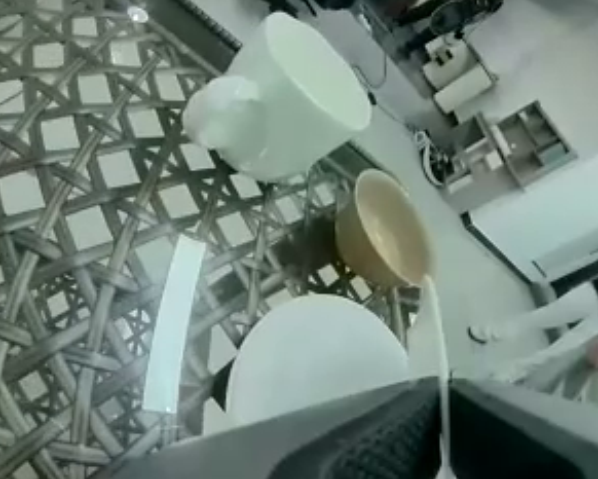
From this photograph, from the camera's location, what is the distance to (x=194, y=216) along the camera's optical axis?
0.707 ft

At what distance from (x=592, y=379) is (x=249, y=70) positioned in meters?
1.271

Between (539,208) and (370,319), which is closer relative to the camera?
(370,319)

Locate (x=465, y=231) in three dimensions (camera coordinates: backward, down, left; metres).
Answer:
(-2.745, -0.073, -1.599)

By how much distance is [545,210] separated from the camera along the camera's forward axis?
2.435m

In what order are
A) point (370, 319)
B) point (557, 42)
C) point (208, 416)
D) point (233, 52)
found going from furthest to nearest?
point (557, 42)
point (233, 52)
point (370, 319)
point (208, 416)

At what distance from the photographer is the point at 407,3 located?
3432 mm

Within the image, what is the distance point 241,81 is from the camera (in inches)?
7.00

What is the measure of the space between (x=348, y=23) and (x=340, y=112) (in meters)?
2.704

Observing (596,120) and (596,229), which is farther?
(596,229)

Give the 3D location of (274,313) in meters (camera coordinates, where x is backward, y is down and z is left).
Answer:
(-0.199, 0.045, 0.016)

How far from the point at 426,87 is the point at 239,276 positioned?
381.5 cm

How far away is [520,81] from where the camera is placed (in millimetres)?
2724

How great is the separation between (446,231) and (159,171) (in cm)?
255.3

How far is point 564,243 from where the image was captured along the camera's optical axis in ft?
9.355

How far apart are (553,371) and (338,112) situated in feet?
4.083

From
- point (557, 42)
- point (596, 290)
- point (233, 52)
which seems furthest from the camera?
point (557, 42)

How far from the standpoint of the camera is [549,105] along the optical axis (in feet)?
7.614

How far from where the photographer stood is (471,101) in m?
3.251

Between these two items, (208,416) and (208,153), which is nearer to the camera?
(208,416)

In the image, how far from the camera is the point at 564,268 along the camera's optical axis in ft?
10.881

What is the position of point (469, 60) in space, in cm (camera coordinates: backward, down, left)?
(-311.6, -229.7, -194.1)

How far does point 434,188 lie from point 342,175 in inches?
102.89
